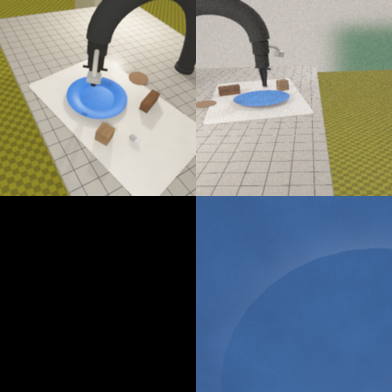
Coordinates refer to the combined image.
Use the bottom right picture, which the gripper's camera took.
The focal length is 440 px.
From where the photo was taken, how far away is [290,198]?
157 millimetres

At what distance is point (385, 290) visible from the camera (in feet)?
0.544

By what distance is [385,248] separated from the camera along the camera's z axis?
161 mm

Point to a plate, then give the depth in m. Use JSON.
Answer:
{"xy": [380, 320], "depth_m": 0.170}

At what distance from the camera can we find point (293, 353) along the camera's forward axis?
182 mm

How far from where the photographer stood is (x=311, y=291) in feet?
0.567
